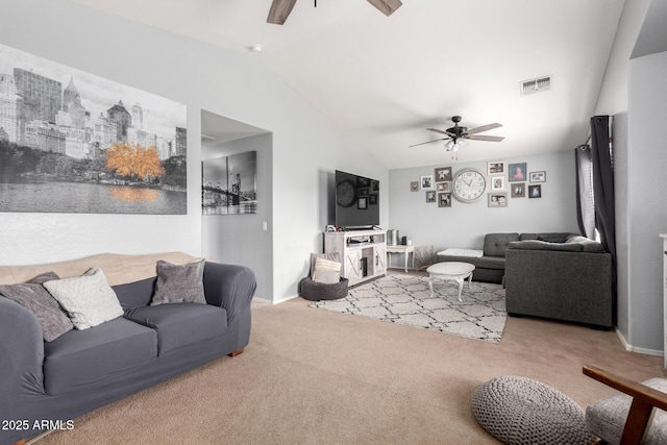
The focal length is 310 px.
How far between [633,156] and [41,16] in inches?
184

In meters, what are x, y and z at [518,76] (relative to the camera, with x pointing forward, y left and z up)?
(3.68, -2.20, 1.74)

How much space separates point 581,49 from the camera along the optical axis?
3186 millimetres

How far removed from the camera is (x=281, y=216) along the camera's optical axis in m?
4.25

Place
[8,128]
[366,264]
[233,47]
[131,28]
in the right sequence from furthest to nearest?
[366,264] → [233,47] → [131,28] → [8,128]

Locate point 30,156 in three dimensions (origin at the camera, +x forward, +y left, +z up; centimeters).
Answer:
(221, 217, 47)

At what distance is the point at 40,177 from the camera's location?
2254mm

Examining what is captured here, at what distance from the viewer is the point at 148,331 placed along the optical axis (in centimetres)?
192

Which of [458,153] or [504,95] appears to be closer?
[504,95]

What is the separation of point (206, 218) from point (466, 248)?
4997mm

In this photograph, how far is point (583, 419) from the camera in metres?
1.48

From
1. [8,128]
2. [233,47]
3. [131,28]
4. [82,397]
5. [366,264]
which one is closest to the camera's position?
[82,397]

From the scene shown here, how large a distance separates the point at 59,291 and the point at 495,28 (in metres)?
4.17

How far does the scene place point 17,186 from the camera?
2154 millimetres

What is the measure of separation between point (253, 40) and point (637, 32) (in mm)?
3365

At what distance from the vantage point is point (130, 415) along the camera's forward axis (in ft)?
5.77

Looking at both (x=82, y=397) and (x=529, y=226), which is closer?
(x=82, y=397)

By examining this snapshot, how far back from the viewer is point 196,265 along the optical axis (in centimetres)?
261

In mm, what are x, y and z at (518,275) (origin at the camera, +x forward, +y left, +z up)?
(3373, -2019, -580)

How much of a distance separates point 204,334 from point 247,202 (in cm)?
242

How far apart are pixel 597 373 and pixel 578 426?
23.2 inches

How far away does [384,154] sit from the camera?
6.46 m

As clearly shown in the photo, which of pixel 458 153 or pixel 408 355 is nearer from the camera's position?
pixel 408 355
